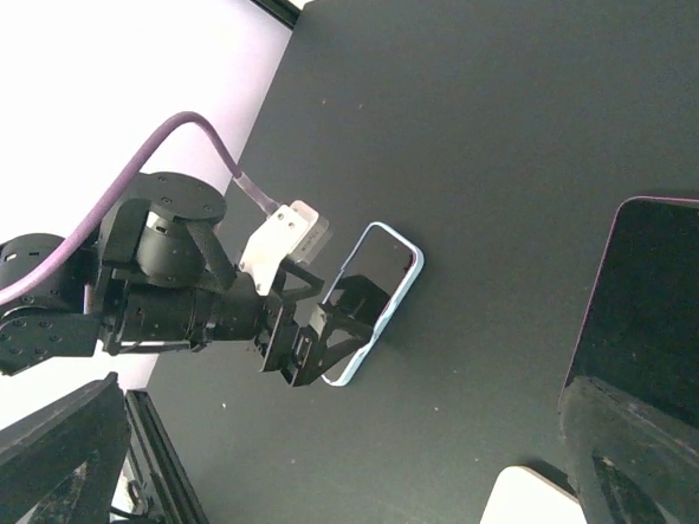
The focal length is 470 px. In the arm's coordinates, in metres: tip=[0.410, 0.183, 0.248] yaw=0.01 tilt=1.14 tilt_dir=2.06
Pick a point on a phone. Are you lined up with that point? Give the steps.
Phone: pixel (384, 258)
Where the gripper would land if lowered straight down: (668, 452)
Gap right in the picture ≈ -0.185 m
Gap up in the picture ≈ 0.179 m
Picture right, in the arm's axes = (cos(yaw), sin(yaw)) = (cos(0.01), sin(0.01)) = (1.000, 0.010)
Picture up, in the arm's axes = (-sin(yaw), cos(yaw)) = (-0.010, 1.000)
Move = gap right × picture right + gap up × picture up = -0.185 × (1.000, 0.010) + 0.179 × (-0.010, 1.000) = (-0.187, 0.177) m
Goal = tip + move = (0.410, 0.183) + (-0.187, 0.177) = (0.223, 0.360) m
Distance to move = √((-0.187)² + 0.177²) = 0.257 m
Lined up (within 0.02 m)? 0.257 ≥ 0.02, so no
